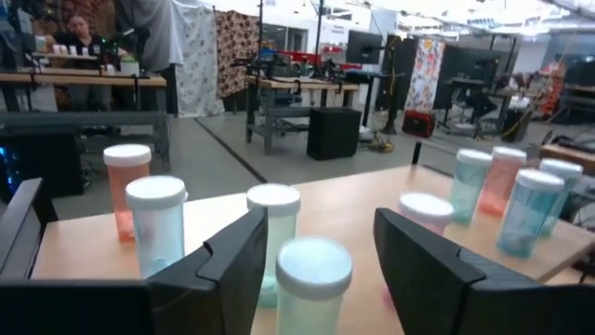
**Question:** Determine the left-right offset of the white cap at [314, 264] from the fingertips. Measure in centimeters.
**Answer:** 0.5 cm left

**Question:** Sideways, where's the pink bottle at [509, 158] compared to the fingertips? Measure in centimeters.
**Answer:** 16.7 cm right

**Question:** Would the hand remain short of the pink bottle at [509, 158] following a 30 cm forward move along its axis?
**Answer:** no

